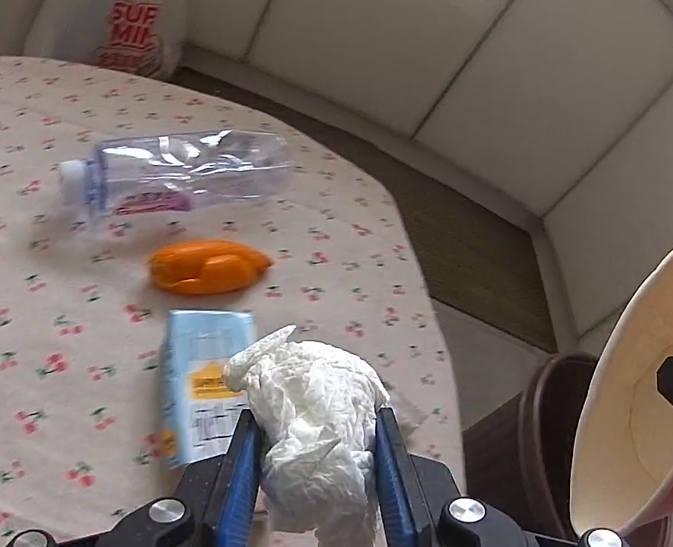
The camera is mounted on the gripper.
**Question:** the spot at 277,213 further than 9.5 inches from cam
Options: No | Yes
**Answer:** Yes

**Question:** Compared with the spot at 57,292, is the spot at 216,47 closer to the camera?
Options: No | Yes
**Answer:** No

**Question:** does the spot at 267,313 sit further than 6 inches away from the lens
Options: Yes | No
**Answer:** Yes

**Question:** farther from camera: the spot at 17,331 or the spot at 355,275?
Options: the spot at 355,275 | the spot at 17,331
**Answer:** the spot at 355,275

**Question:** Estimate the distance between the camera and the spot at 635,46.
Options: 14.4 inches | 111.6 inches | 56.4 inches | 28.5 inches
**Answer:** 28.5 inches

